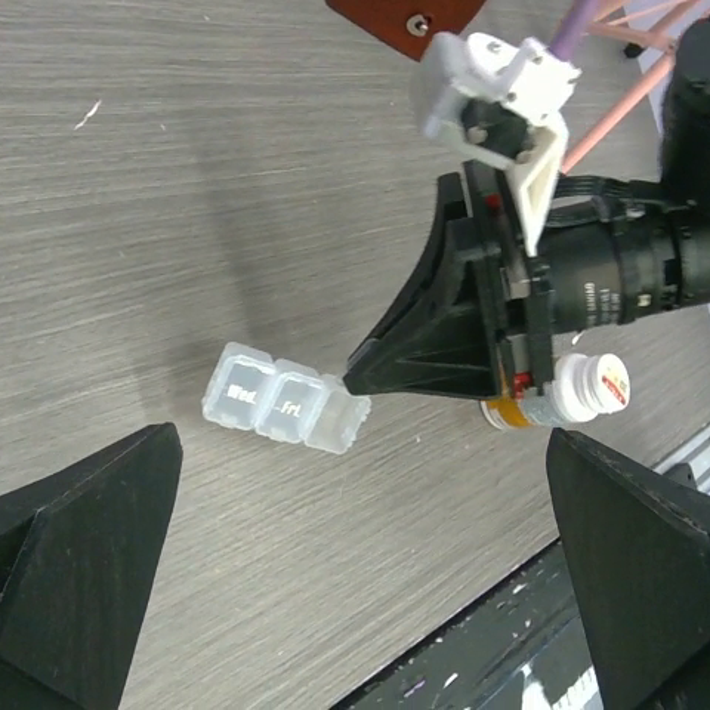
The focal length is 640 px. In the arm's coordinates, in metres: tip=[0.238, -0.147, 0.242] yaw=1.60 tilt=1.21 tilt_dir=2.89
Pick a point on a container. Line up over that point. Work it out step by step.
Container: at (269, 398)
Going straight down, the gripper lands at: (98, 479)
Offset right in the picture ~ 0.069 m
Offset up in the picture ~ 0.043 m
Picture right, in the arm's axes = (cos(yaw), sin(yaw)) = (cos(1.60), sin(1.60)) = (-0.029, 1.000)
Picture up, in the arm's axes = (-sin(yaw), cos(yaw)) = (-1.000, -0.029)
Move = offset right * picture right + offset up * picture up = 0.069 * (-0.029, 1.000) + 0.043 * (-1.000, -0.029) = (-0.045, 0.068) m
Target = tip + move = (0.238, -0.147) + (-0.045, 0.068) = (0.193, -0.079) m
Length of the move = sqrt((-0.045)**2 + 0.068**2) = 0.082 m
Lined up before moving (within 0.02 m)? 0.082 >= 0.02, so no
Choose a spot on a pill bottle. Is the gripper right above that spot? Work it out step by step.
Pill bottle: at (587, 391)
Going straight down, the gripper lands at: (98, 479)
Offset right in the picture ~ 0.287 m
Offset up in the picture ~ 0.066 m
Picture right, in the arm's axes = (cos(yaw), sin(yaw)) = (cos(1.60), sin(1.60)) = (-0.029, 1.000)
Picture up, in the arm's axes = (-sin(yaw), cos(yaw)) = (-1.000, -0.029)
Move = offset right * picture right + offset up * picture up = 0.287 * (-0.029, 1.000) + 0.066 * (-1.000, -0.029) = (-0.074, 0.285) m
Target = tip + move = (0.238, -0.147) + (-0.074, 0.285) = (0.164, 0.138) m
Length of the move = sqrt((-0.074)**2 + 0.285**2) = 0.294 m
Lined up (within 0.02 m)? 0.294 >= 0.02, so no
